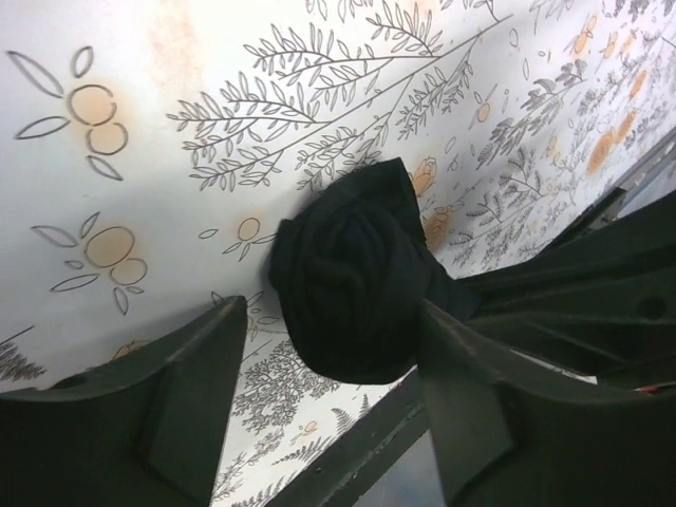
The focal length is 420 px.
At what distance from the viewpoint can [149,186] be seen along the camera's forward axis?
11.0 centimetres

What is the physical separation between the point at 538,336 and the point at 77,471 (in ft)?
0.612

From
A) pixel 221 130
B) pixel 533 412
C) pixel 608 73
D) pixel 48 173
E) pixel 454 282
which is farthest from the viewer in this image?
pixel 608 73

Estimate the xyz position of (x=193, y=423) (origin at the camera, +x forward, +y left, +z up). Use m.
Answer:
(0.097, 0.032, -0.039)

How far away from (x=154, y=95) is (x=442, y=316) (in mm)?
97

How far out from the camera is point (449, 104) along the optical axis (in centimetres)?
17.8

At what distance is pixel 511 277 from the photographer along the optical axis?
17.1 centimetres

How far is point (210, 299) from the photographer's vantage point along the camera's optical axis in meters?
0.142

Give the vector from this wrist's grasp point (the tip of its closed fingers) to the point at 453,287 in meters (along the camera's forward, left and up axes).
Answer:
(0.022, -0.053, 0.005)

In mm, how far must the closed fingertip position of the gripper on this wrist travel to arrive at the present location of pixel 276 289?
21

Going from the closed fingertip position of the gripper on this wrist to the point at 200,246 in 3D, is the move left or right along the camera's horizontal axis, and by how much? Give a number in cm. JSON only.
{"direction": "left", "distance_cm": 3.9}

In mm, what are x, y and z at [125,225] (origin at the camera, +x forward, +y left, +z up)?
(111, 55, 9)

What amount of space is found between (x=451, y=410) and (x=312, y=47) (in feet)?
0.354

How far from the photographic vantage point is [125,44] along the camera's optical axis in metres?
0.092

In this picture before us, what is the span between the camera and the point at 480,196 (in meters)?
0.236

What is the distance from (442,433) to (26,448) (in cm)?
9.2

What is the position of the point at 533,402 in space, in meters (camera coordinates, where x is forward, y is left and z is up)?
(0.061, -0.030, -0.022)

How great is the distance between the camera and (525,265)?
0.558 ft

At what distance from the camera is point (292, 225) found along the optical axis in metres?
0.148

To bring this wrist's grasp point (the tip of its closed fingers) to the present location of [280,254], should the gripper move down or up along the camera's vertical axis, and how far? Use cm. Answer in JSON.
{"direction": "up", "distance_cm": 1.9}

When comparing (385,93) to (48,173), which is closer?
(48,173)

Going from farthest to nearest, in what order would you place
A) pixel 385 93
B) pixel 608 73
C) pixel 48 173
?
pixel 608 73, pixel 385 93, pixel 48 173

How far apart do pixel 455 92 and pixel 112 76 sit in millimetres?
137

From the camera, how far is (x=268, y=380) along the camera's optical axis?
0.186 m

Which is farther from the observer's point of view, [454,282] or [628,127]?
[628,127]

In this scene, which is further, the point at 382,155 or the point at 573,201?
the point at 573,201

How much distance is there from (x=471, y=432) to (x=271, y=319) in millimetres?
97
